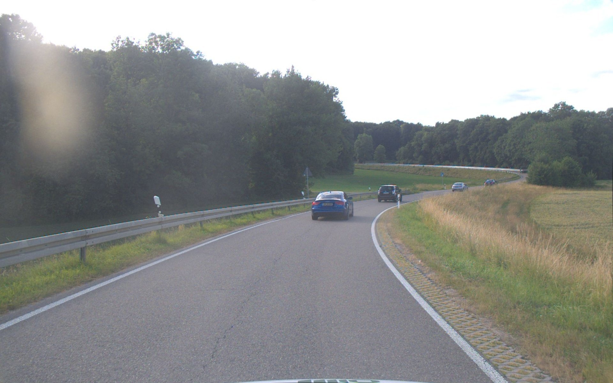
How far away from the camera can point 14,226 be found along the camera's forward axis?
195ft

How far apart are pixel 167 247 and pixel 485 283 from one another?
7934 mm

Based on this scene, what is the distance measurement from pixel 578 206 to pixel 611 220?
1510 cm

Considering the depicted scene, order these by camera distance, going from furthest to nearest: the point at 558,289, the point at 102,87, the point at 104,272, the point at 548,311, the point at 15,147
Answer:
the point at 102,87, the point at 15,147, the point at 104,272, the point at 558,289, the point at 548,311

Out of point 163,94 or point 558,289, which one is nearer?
point 558,289

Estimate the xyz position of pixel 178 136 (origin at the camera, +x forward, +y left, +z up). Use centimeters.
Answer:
(7286, 1875, 703)

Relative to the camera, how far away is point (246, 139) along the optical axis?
74.5 m

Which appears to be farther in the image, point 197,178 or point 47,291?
point 197,178

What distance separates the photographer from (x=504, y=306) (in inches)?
277

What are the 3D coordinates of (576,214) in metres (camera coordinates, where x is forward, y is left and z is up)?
(54.09, -27.83, -2.63)

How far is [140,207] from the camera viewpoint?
222 feet

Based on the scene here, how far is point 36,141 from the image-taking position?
2389 inches

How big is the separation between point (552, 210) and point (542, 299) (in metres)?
56.2

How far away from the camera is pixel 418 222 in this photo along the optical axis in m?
22.6

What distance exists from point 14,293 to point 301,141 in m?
71.9

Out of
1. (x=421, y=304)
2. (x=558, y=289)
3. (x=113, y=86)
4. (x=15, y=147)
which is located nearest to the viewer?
(x=421, y=304)

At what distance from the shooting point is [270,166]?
7880 centimetres

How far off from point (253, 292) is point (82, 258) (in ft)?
12.4

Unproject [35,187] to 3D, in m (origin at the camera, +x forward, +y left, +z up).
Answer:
(59.52, 31.82, 0.10)

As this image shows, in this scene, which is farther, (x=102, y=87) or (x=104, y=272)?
(x=102, y=87)

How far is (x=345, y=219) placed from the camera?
2465 centimetres

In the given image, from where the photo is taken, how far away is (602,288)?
7.51 metres

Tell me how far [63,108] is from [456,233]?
58.3 metres
